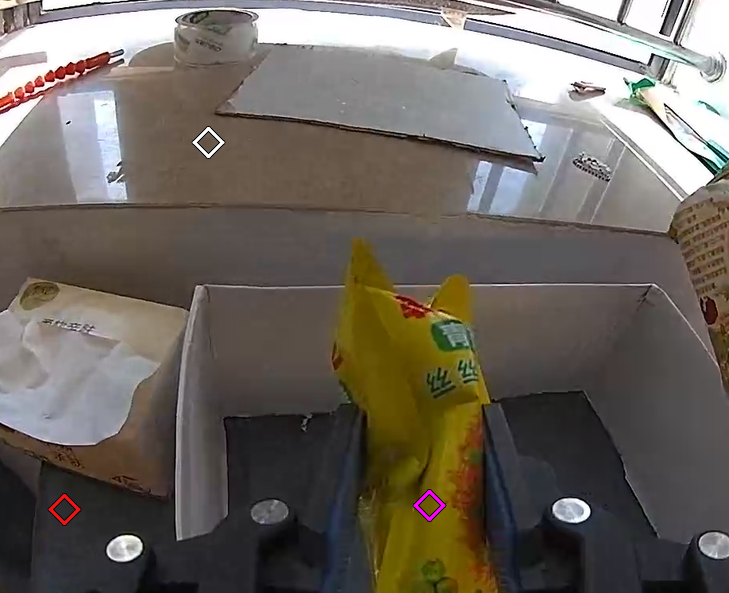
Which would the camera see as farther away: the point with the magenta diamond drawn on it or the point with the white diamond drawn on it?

point with the white diamond drawn on it

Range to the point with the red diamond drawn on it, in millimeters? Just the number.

246

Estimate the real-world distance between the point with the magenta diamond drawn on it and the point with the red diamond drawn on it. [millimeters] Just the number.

272

